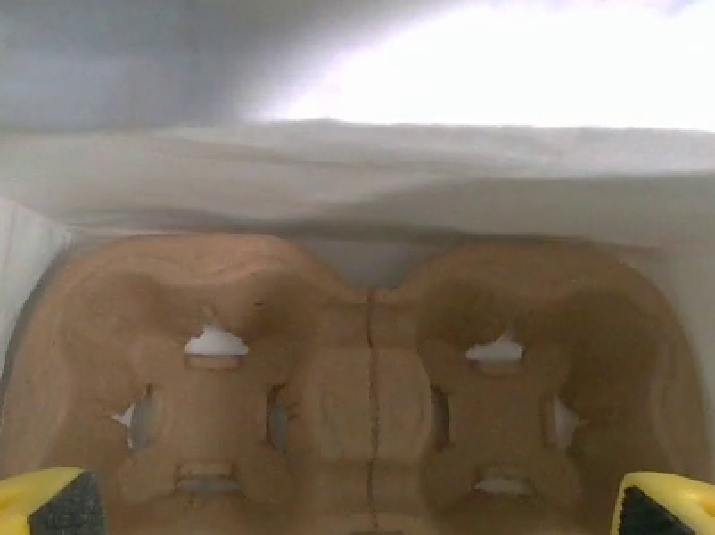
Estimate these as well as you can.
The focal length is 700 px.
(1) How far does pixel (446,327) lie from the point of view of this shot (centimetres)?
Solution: Pixel (446,327) has a depth from the camera of 24.3 cm.
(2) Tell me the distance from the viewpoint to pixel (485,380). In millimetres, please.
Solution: In camera coordinates, pixel (485,380) has a depth of 250 mm.
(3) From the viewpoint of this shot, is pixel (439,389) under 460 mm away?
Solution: yes
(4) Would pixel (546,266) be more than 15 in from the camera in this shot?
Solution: no
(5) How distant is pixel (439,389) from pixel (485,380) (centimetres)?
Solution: distance from pixel (485,380) to pixel (439,389) is roughly 1.7 cm
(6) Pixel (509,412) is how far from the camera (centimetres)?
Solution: Pixel (509,412) is at a depth of 24.9 cm.
